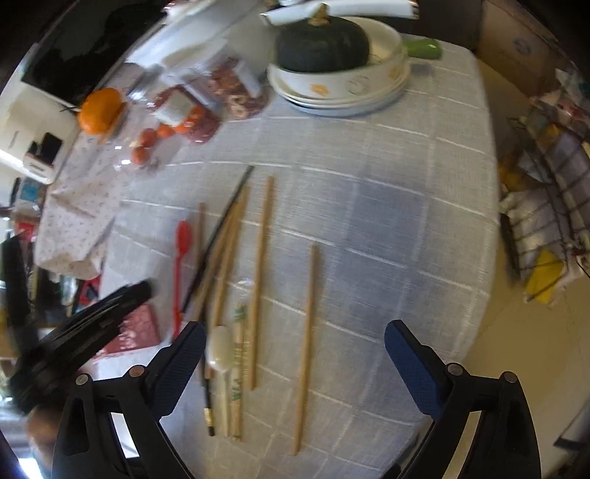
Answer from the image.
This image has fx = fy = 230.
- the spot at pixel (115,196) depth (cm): 48.9
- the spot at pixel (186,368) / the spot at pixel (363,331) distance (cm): 16.2
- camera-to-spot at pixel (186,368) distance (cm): 8.8
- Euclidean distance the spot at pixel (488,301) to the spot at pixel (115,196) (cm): 82.1
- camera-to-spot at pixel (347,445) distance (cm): 19.0
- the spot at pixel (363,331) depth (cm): 20.2
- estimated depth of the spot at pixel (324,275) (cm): 21.8
